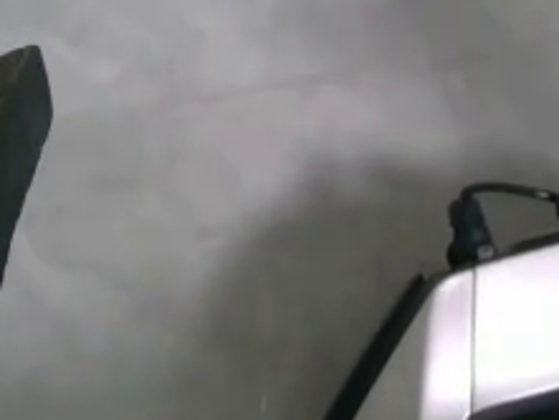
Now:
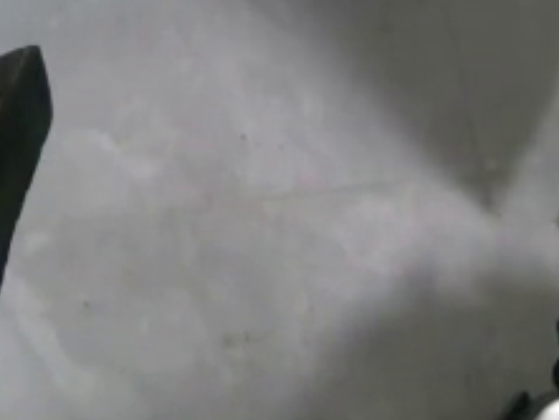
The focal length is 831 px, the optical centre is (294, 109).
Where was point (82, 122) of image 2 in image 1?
[35, 28]
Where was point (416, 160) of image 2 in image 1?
[372, 50]
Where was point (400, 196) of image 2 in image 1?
[359, 85]
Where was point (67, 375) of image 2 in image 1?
[42, 279]
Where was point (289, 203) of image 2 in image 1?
[251, 98]
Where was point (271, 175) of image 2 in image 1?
[231, 71]
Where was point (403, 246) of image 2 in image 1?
[364, 133]
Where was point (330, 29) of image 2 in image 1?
out of view
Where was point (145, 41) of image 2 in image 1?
out of view
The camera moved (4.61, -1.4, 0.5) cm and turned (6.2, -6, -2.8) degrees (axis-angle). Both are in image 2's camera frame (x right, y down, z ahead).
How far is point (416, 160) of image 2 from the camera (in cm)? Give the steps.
Match in image 1: (372, 50)
Lens distortion: small
Without the rotation = (372, 50) rotated by (-6.2, 6, 2.8) degrees = (461, 146)
Shift in x = 461 - 416 = 45 px
Pixels from centre = 461 - 294 = 167 px
Depth = (focal length · move right - pixels from centre · move ahead) / shift = (831 · 4.61 - 167 · 0.5) / 45 = (3830.91 - 83.5) / 45 = 3747.41 / 45 = 83.3 cm
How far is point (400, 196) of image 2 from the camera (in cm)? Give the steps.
Match in image 1: (359, 85)
Lens distortion: small
Without the rotation = (359, 85) rotated by (-6.2, 6, 2.8) degrees = (447, 181)
Shift in x = 447 - 400 = 47 px
Pixels from centre = 447 - 294 = 153 px
Depth = (focal length · move right - pixels from centre · move ahead) / shift = (831 · 4.61 - 153 · 0.5) / 47 = (3830.91 - 76.5) / 47 = 3754.41 / 47 = 79.9 cm
